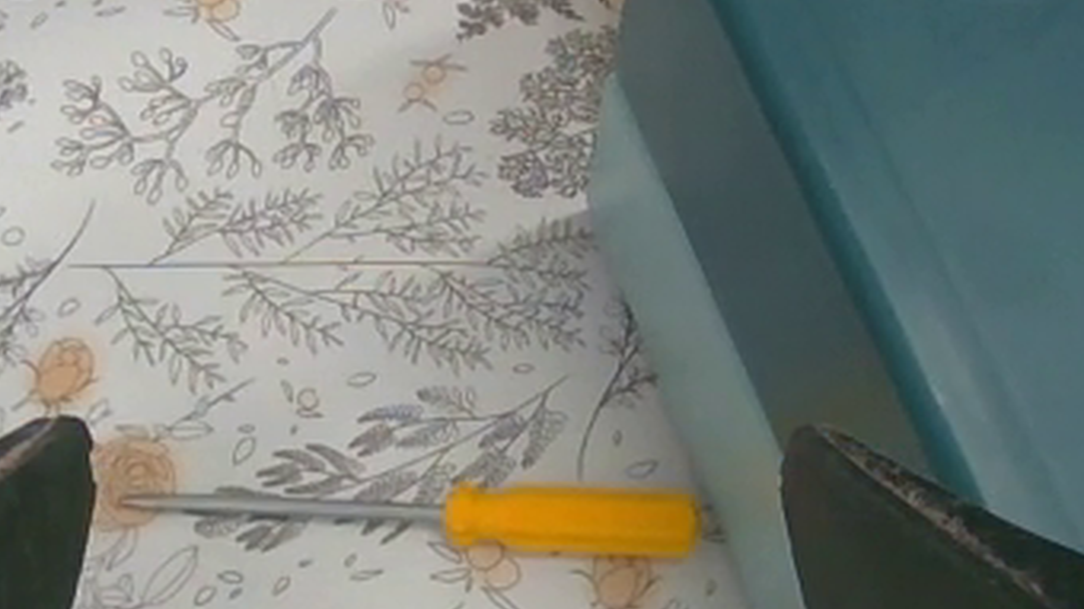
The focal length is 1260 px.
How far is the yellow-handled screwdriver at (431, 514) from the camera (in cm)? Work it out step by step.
True span ≈ 15.8 cm
Endpoints: (125, 503), (699, 525)
Span in the image = √((699 − 125)² + (525 − 503)²) = 574 px
Depth = focal length × true span ÷ span in the image = 1260 × 15.8 ÷ 574 = 34.7 cm
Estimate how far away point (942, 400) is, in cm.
19.8
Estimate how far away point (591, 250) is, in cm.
37.8
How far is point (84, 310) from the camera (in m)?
0.38
